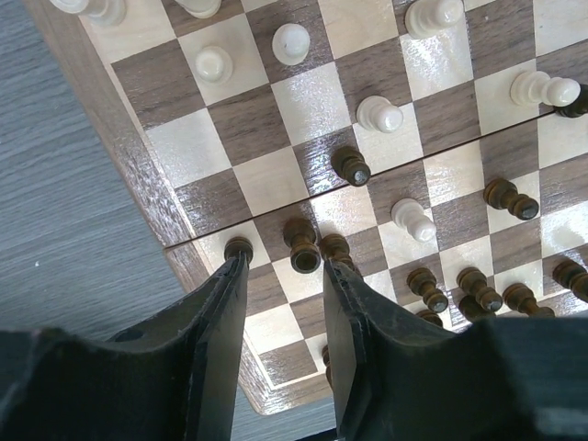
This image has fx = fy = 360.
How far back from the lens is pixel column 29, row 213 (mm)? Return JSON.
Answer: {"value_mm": 199}
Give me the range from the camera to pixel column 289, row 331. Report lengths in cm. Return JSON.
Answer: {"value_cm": 21.9}
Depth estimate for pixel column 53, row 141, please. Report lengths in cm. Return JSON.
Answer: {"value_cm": 18.5}
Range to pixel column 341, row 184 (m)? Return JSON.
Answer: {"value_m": 0.184}
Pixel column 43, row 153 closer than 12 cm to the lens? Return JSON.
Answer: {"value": false}
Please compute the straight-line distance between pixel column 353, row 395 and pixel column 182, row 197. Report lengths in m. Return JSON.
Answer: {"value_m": 0.128}
